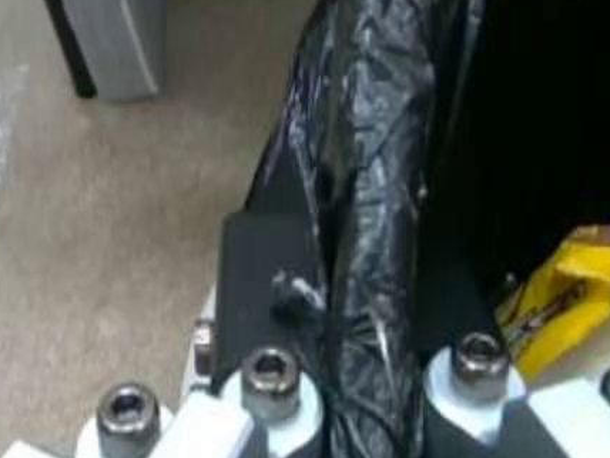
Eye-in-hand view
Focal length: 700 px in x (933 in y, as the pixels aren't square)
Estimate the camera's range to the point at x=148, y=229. It's roughly 20.5 inches from the lens.
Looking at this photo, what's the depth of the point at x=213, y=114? The depth is 22.4 inches.
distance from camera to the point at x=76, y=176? About 21.5 inches from the camera.
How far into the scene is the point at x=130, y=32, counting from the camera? Approximately 20.3 inches.
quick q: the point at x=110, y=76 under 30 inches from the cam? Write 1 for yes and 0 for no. 1
